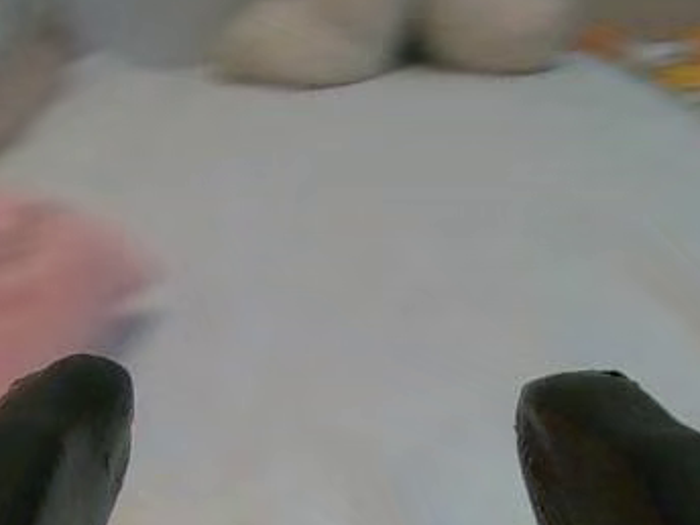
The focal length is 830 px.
(1) How far does the camera sit from the spot at pixel (399, 405)?
A: 458 millimeters B: 255 millimeters C: 142 millimeters D: 823 millimeters
Solution: A: 458 millimeters
(2) I need to know: is the spot at pixel (275, 460) over 900 millimeters from the camera?
A: No B: Yes
Solution: A: No
(3) Determine whether the spot at pixel (464, 121) is located at a distance greater than 700 millimeters from the camera.
A: Yes B: No
Solution: A: Yes
(4) Is distance camera to the spot at pixel (377, 330) smaller than 1000 millimeters?
A: No B: Yes
Solution: B: Yes
(5) Depth estimate for the spot at pixel (597, 351), please.
A: 871 millimeters B: 304 millimeters C: 514 millimeters
Solution: C: 514 millimeters
(6) How far back is the spot at pixel (220, 129) relative to the spot at pixel (96, 430), as seen by the camera?
A: 84 millimeters B: 811 millimeters C: 179 millimeters D: 381 millimeters
Solution: B: 811 millimeters
